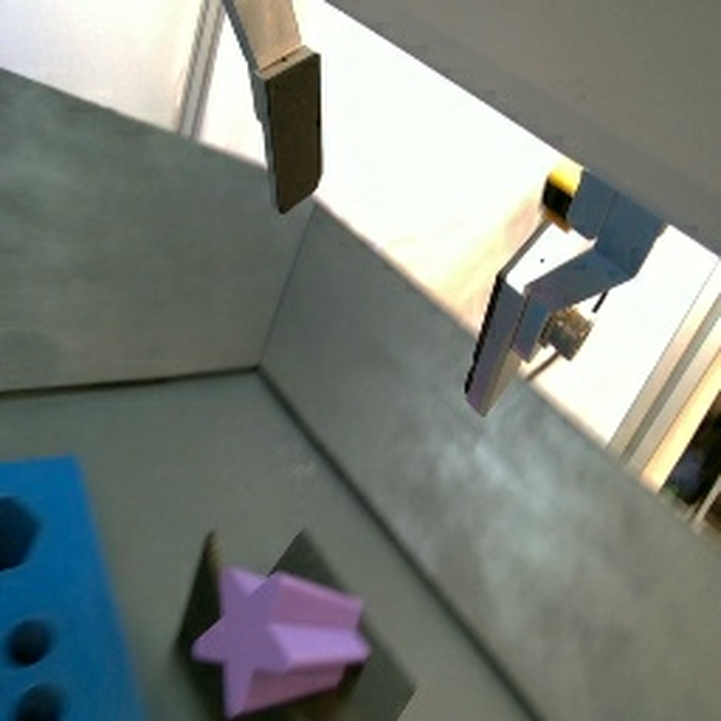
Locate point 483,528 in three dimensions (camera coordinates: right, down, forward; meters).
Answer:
(0.130, 0.122, 0.435)

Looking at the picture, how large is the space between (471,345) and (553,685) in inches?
10.71

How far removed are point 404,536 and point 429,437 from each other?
3.39 inches

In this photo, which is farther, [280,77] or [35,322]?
[35,322]

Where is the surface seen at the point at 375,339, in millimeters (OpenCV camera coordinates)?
(29, -22, 544)

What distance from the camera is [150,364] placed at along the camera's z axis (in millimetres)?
442

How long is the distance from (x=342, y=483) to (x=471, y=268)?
0.289 m

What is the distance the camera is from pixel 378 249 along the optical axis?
661 millimetres

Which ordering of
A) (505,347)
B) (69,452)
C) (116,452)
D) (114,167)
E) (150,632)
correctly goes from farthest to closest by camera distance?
(114,167), (116,452), (69,452), (150,632), (505,347)

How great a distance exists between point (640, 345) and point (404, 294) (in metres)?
0.279

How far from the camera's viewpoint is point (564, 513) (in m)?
0.431

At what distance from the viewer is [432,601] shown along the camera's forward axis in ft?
1.361

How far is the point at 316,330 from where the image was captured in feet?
1.841

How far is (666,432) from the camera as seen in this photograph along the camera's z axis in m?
0.465

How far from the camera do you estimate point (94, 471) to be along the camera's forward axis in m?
0.344

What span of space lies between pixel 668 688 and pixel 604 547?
9.1cm

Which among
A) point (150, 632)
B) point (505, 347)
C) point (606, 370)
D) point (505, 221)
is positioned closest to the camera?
point (505, 347)

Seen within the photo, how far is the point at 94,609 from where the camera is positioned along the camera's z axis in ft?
0.728

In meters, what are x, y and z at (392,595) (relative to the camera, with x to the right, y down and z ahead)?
(0.037, 0.158, 0.398)

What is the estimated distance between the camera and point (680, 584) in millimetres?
394

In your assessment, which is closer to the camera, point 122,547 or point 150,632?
point 150,632

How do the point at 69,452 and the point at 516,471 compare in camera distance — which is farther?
the point at 516,471

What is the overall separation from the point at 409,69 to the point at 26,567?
0.645 m
